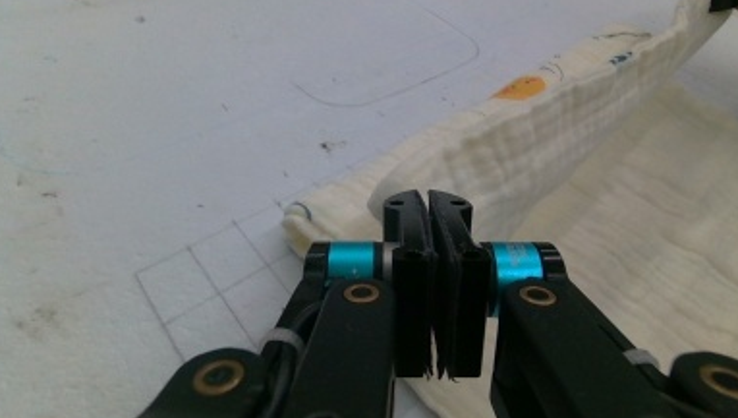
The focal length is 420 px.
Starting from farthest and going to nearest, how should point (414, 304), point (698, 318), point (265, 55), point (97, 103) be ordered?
point (265, 55), point (97, 103), point (698, 318), point (414, 304)

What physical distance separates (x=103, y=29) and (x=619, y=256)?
30.3 centimetres

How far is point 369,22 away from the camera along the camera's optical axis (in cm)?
30.0

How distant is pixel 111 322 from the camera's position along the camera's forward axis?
0.457 feet

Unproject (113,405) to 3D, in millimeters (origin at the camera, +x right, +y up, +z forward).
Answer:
(-74, -57, 124)

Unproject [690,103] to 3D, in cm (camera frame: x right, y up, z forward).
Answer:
(23.1, 7.6, 29.1)

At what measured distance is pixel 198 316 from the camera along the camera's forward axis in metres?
0.144

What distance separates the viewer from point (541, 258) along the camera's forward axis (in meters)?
0.074

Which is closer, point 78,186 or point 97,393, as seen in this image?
point 97,393

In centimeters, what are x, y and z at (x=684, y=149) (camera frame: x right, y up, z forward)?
(19.6, 3.7, 25.1)

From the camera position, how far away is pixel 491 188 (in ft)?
0.509

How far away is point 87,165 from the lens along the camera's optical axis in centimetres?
18.0

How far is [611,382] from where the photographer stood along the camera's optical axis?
0.048 meters

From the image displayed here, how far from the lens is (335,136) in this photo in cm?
21.4

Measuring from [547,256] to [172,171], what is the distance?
0.163 metres

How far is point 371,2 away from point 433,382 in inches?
11.11

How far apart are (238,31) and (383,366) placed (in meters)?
0.264

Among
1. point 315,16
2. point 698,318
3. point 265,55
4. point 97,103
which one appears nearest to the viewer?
point 698,318

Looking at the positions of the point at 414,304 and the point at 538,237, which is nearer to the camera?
the point at 414,304

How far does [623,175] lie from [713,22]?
12.1 centimetres

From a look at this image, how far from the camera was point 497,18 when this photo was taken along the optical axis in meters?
0.336

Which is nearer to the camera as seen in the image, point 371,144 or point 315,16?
point 371,144

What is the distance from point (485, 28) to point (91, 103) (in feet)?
0.881
